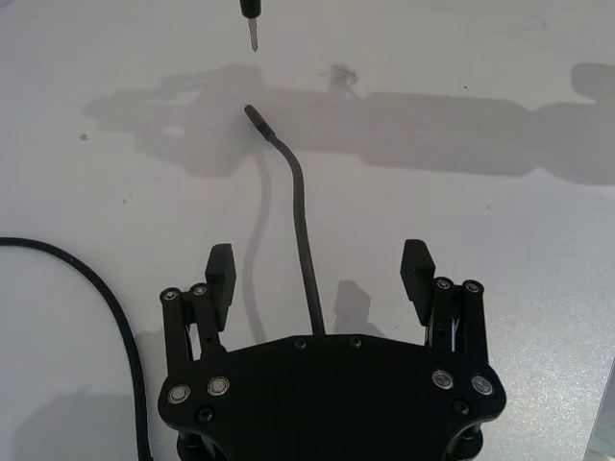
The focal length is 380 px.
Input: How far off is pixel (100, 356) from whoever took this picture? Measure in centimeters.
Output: 16.9 cm
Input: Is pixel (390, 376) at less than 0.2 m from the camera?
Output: Yes
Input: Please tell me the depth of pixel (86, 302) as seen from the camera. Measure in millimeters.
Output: 182 mm
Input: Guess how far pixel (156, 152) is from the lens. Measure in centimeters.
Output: 23.9 cm
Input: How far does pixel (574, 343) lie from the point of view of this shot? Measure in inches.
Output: 7.8 in
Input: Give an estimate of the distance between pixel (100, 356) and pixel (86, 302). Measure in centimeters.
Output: 2.9 cm
